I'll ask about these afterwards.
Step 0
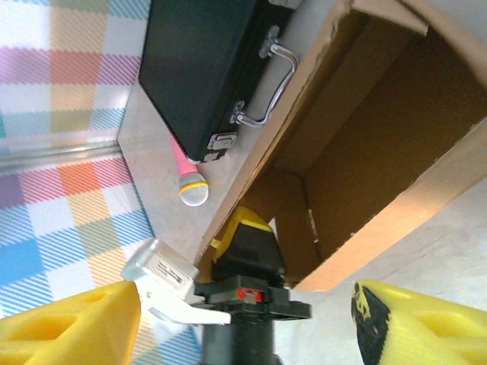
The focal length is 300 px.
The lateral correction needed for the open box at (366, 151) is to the right.
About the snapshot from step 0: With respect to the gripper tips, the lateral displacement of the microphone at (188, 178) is 8.8 cm left.
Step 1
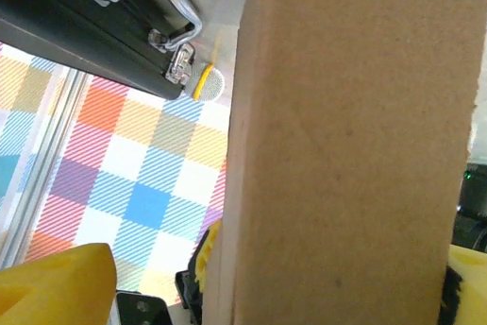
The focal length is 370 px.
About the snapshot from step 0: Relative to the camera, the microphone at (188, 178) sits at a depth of 49.9 cm.
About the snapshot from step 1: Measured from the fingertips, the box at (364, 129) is 4.6 cm away.
